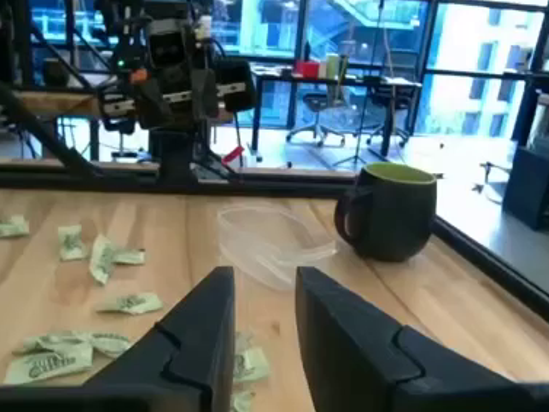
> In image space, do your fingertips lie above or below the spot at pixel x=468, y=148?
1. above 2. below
2
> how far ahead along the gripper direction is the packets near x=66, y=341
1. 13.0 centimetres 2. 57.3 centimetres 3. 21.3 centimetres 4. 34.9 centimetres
3
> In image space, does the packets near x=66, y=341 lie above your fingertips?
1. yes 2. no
2
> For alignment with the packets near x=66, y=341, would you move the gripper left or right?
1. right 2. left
2
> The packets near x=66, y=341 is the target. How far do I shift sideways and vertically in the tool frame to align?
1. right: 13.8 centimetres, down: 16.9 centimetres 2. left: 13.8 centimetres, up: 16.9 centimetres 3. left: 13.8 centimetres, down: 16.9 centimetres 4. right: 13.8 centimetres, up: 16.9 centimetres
3
